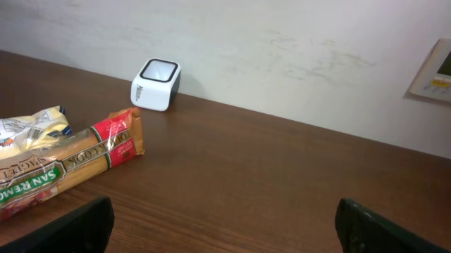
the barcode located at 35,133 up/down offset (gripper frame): 6.5 centimeters down
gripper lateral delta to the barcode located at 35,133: 25.5 centimeters left
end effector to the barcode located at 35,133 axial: 20.0 centimeters
